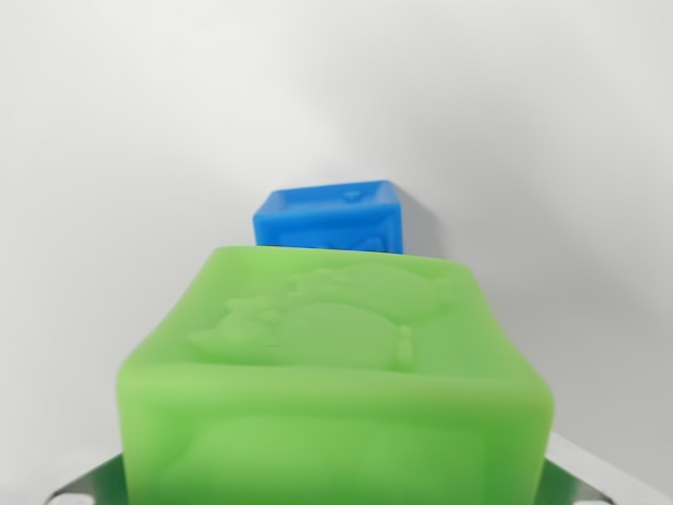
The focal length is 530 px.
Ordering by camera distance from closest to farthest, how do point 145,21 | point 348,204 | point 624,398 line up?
point 348,204
point 145,21
point 624,398

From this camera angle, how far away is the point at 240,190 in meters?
0.242

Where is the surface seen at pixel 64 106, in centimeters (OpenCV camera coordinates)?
(-12.1, -6.4, 23.2)

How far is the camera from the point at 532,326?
25.9 cm

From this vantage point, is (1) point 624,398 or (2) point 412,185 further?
(1) point 624,398

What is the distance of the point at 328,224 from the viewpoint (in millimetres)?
197

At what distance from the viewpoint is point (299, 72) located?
0.228 metres

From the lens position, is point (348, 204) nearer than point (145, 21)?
Yes

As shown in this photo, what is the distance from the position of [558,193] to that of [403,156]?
0.073 m

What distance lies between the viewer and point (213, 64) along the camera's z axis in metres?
0.227

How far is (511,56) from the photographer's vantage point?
0.742ft

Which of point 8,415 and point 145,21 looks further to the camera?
point 8,415

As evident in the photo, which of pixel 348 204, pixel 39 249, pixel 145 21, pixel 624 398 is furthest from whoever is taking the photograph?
pixel 624 398

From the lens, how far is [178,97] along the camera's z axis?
0.758 feet

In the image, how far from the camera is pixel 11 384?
26.8 cm

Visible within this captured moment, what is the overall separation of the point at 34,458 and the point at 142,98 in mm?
195

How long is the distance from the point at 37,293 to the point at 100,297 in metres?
0.030

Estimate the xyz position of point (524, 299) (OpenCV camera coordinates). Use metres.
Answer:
(0.086, 0.022, 0.255)

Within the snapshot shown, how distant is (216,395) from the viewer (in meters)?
0.069

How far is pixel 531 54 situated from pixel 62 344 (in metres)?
0.254

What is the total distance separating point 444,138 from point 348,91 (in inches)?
1.84

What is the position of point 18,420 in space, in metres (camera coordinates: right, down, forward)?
(-0.166, 0.085, 0.274)

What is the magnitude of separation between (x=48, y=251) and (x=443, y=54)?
19.9cm
